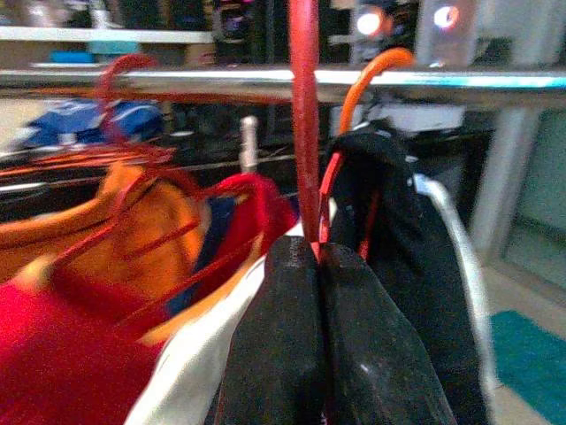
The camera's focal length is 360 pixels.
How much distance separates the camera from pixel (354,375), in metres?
Depth: 0.058 m.
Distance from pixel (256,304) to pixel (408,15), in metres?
approx 1.089 m
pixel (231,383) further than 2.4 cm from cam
yes
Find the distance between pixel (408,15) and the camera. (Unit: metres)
Close to 0.952 m.
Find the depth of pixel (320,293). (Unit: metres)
The camera is 0.077 m from pixel (320,293).
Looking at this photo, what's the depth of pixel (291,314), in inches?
2.6 in.
